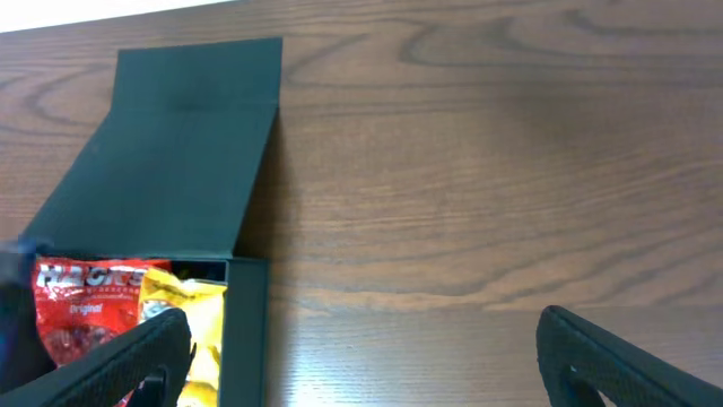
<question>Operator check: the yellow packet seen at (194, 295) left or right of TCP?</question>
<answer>left</answer>
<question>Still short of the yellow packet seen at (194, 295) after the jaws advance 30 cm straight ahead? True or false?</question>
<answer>false</answer>
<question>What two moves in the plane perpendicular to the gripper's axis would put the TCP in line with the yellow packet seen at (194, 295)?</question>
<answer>left: 12.7 cm, down: 11.3 cm</answer>
